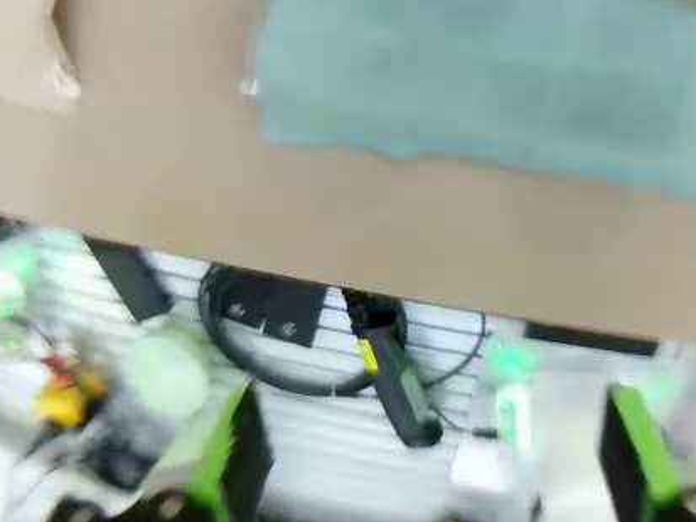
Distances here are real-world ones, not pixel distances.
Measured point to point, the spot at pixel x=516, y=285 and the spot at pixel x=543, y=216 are 6.1 centimetres apart.
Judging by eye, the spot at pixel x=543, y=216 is 42.3 centimetres from the camera.
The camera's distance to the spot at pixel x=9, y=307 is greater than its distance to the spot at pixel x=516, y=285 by 28.8 centimetres.
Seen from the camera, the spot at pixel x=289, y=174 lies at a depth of 45.0 centimetres.
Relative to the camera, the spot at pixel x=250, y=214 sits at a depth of 47.3 centimetres.
